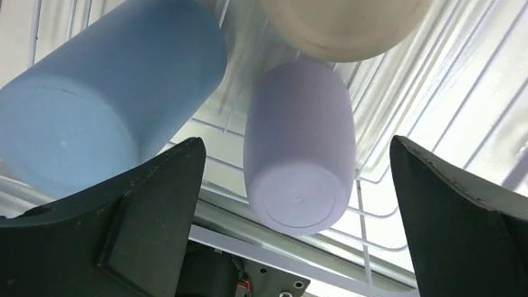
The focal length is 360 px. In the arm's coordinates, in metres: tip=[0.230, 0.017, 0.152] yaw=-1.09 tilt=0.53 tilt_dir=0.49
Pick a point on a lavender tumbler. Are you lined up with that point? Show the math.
Lavender tumbler: at (300, 135)
Going straight down, the gripper lands at: (298, 93)
Offset right in the picture ≈ 0.002 m
Offset up in the picture ≈ -0.011 m
Picture right, in the arm's axes = (cos(yaw), sin(yaw)) = (cos(-1.09), sin(-1.09)) = (0.462, -0.887)
Picture up, in the arm's axes = (-sin(yaw), cos(yaw)) = (0.887, 0.462)
Move = offset right * picture right + offset up * picture up = 0.002 * (0.462, -0.887) + (-0.011) * (0.887, 0.462) = (-0.009, -0.007) m
Goal = tip + move = (0.230, 0.017) + (-0.009, -0.007) = (0.221, 0.010) m
Distance to move = sqrt((-0.009)^2 + (-0.007)^2) = 0.011 m
Lined up (within 0.02 m)? 0.011 < 0.02, so yes
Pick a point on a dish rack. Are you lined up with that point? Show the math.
Dish rack: at (481, 85)
Going straight down, the gripper lands at: (298, 93)
Offset right in the picture ≈ 0.148 m
Offset up in the picture ≈ -0.019 m, after correcting for the viewing angle (in raw pixels, the point is above the landing spot)
Picture right, in the arm's axes = (cos(yaw), sin(yaw)) = (cos(-1.09), sin(-1.09)) = (0.462, -0.887)
Picture up, in the arm's axes = (-sin(yaw), cos(yaw)) = (0.887, 0.462)
Move = offset right * picture right + offset up * picture up = 0.148 * (0.462, -0.887) + (-0.019) * (0.887, 0.462) = (0.052, -0.140) m
Goal = tip + move = (0.230, 0.017) + (0.052, -0.140) = (0.282, -0.123) m
Distance to move = sqrt(0.052^2 + (-0.140)^2) = 0.149 m
Lined up (within 0.02 m)? 0.149 >= 0.02, so no
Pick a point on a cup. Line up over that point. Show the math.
Cup: at (100, 104)
Going straight down, the gripper lands at: (298, 93)
Offset right in the picture ≈ -0.074 m
Offset up in the picture ≈ 0.023 m, after correcting for the viewing angle (in raw pixels, the point is below the landing spot)
Picture right, in the arm's axes = (cos(yaw), sin(yaw)) = (cos(-1.09), sin(-1.09)) = (0.462, -0.887)
Picture up, in the arm's axes = (-sin(yaw), cos(yaw)) = (0.887, 0.462)
Move = offset right * picture right + offset up * picture up = -0.074 * (0.462, -0.887) + 0.023 * (0.887, 0.462) = (-0.014, 0.076) m
Goal = tip + move = (0.230, 0.017) + (-0.014, 0.076) = (0.216, 0.093) m
Distance to move = sqrt((-0.014)^2 + 0.076^2) = 0.077 m
Lined up before moving (within 0.02 m)? 0.077 >= 0.02, so no
